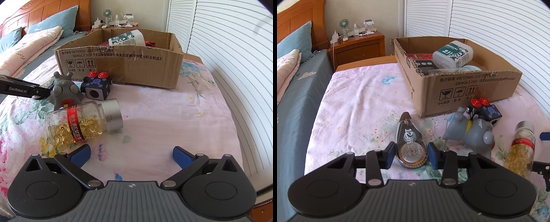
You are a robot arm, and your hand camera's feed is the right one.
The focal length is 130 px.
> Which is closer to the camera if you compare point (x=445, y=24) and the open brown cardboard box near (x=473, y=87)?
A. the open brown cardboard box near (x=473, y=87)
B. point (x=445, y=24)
A. the open brown cardboard box near (x=473, y=87)
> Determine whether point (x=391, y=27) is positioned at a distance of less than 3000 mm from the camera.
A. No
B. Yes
B. Yes
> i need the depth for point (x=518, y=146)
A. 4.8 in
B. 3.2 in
A. 4.8 in
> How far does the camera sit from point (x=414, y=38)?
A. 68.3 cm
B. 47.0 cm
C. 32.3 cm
C. 32.3 cm
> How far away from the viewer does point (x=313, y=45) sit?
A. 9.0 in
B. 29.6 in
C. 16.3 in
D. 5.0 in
B. 29.6 in
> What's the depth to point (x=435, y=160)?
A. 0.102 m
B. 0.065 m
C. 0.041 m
A. 0.102 m
